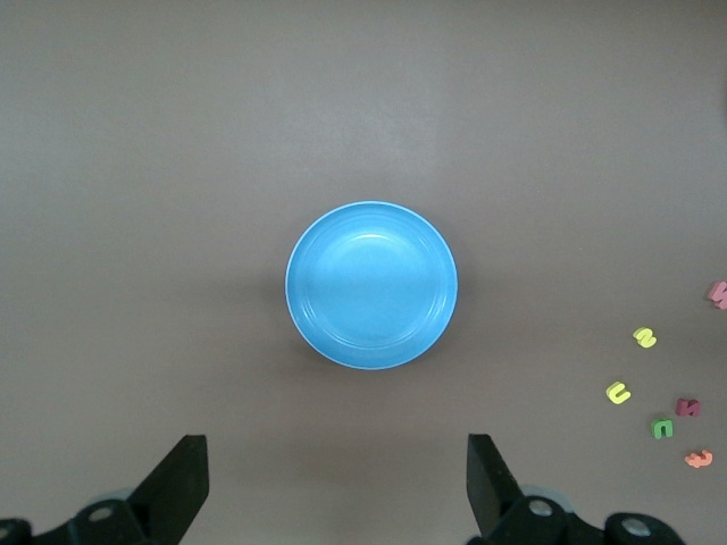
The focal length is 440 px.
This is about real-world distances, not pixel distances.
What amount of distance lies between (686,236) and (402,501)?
48.8 cm

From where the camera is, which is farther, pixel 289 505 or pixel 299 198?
pixel 289 505

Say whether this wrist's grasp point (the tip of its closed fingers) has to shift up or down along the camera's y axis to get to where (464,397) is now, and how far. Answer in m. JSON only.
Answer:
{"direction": "down", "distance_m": 0.091}

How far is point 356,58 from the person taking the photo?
19.10 inches

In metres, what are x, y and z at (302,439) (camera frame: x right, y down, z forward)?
(-0.083, 0.209, 0.565)

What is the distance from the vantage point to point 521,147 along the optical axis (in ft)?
1.655

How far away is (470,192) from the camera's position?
513 mm

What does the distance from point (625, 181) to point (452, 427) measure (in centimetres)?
36.6

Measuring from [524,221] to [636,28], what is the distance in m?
0.242

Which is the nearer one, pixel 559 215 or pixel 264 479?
pixel 559 215

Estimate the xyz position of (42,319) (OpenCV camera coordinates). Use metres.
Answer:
(-0.396, 0.052, 0.532)

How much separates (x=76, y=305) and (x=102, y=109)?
233 mm

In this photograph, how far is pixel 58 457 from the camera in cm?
56.4

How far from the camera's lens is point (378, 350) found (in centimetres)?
53.1

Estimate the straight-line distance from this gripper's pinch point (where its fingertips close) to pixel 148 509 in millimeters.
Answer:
69

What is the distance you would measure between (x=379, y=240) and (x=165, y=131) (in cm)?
27.3

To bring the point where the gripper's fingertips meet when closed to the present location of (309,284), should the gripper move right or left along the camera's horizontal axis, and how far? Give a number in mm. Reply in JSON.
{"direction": "left", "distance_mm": 57}

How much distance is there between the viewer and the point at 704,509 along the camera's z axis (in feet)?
1.945

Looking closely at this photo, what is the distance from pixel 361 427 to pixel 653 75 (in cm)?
53.9

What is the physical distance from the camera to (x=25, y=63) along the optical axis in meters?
0.480

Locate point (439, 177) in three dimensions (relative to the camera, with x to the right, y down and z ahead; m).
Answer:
(0.083, -0.115, 0.509)

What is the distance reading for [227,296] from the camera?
0.530m

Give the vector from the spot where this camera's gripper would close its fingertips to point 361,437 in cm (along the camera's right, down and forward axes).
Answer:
(0.4, 14.4, 40.1)

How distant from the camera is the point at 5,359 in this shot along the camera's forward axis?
540 mm
